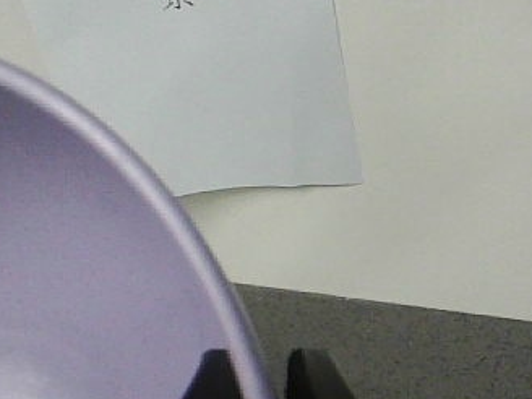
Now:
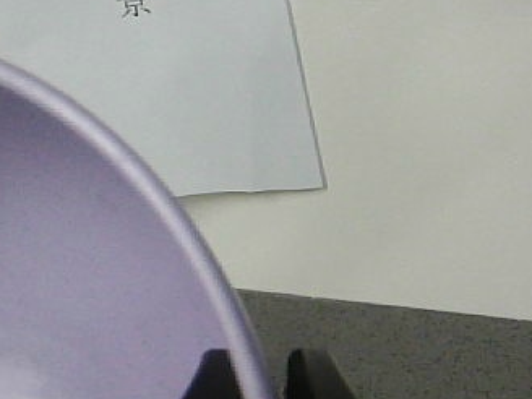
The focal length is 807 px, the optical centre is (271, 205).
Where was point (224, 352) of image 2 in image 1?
on the gripper
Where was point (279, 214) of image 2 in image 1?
[316, 213]
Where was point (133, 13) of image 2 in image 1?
[175, 6]
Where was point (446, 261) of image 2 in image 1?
[488, 264]
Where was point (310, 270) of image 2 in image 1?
[346, 269]
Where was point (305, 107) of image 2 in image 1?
[347, 104]
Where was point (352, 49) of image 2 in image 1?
[398, 45]
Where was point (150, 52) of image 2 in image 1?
[190, 46]
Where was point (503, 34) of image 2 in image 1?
out of view
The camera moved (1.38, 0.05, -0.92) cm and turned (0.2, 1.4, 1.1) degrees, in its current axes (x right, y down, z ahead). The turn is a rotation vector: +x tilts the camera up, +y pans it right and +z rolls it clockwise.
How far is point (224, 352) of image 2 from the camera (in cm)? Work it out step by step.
Match in image 1: it moves with the camera, so can't triangulate
Depth ≈ 11.5 cm
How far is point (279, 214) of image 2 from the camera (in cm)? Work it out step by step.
Match in image 1: (316, 213)
Lens distortion: small
Corrected for the turn = (316, 213) rotated by (-0.2, -1.4, -1.1) degrees = (296, 215)
Disparity in x = 296 − 279 = 17 px
Pixels from centre = 296 − 271 = 25 px
Depth = (focal length × move right − pixels from centre × move ahead) / disparity = (807 × 1.38 − 25 × (-0.92)) / 17 = (1113.66 − (-23)) / 17 = 1136.66 / 17 = 66.9 cm
